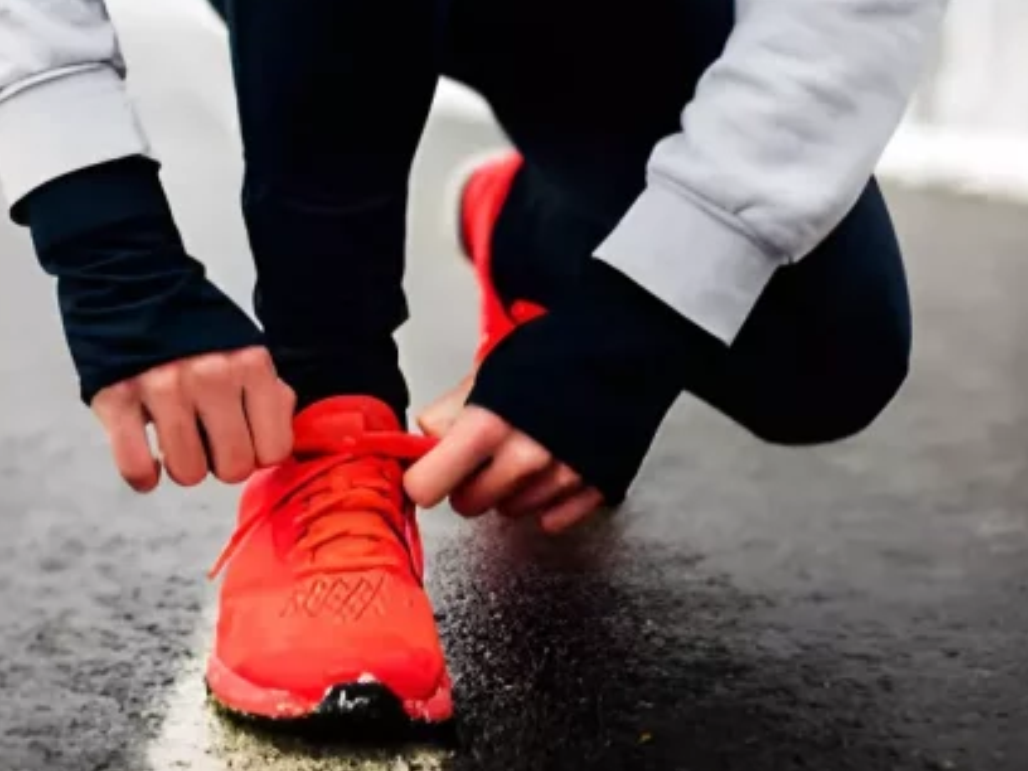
Q: Is the surface at (495, 36) more than 39in from where the picture was taken? Reply YES or NO.
A: YES.
Q: Tell me the distance from the camera to the surface at (112, 359). Answer in a sentence.
A: The image puts the surface at (112, 359) at a depth of 45.5in.
Q: Camera-to-gray sleeve cuff at (691, 260) range? Answer in a sentence.
A: The image puts the gray sleeve cuff at (691, 260) at a depth of 46.3in.
Q: How far are the red running shoe at (331, 580) and the gray sleeve cuff at (691, 260) from each other? Answer in a sentence.
A: The red running shoe at (331, 580) and the gray sleeve cuff at (691, 260) sit about 8.4in from each other.
Q: Distance of the red running shoe at (331, 580) from the lens? Answer in a sentence.
A: Along the camera's viewing axis, the red running shoe at (331, 580) is 47.0in out.
